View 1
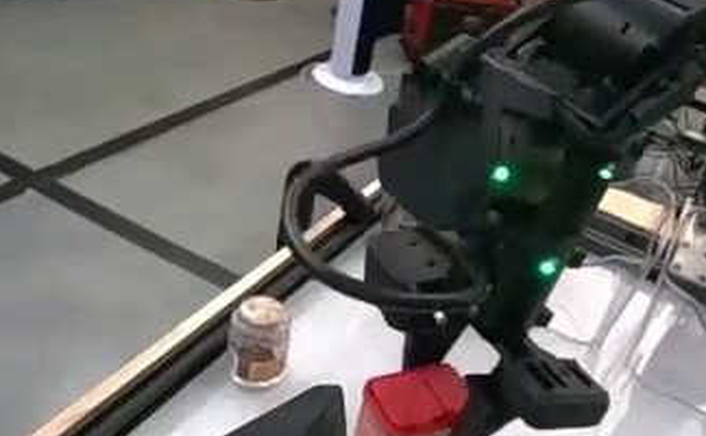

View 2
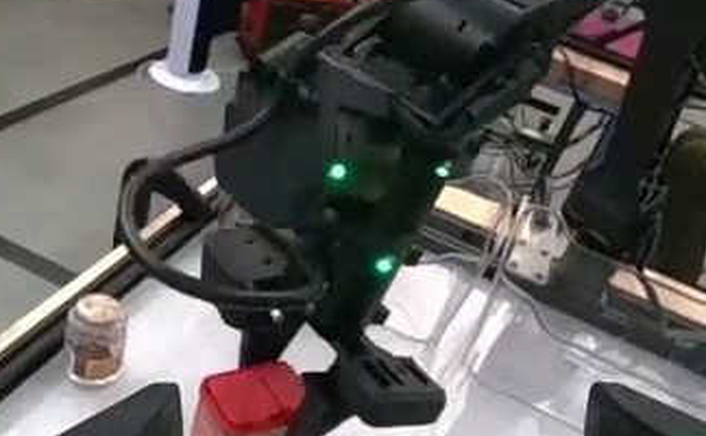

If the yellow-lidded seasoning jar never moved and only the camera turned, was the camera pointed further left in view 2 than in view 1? No
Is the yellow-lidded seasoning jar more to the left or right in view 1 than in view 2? Right
